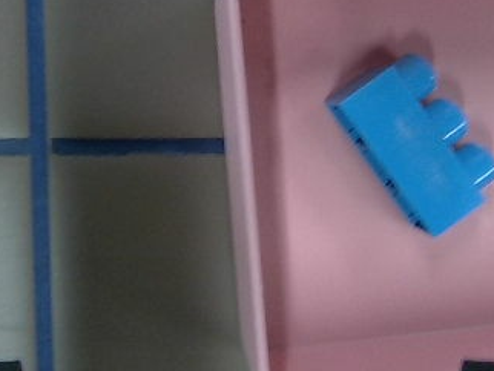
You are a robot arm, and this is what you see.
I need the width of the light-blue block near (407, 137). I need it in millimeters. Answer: About 59 mm.
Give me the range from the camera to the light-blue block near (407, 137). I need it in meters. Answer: About 0.394 m.
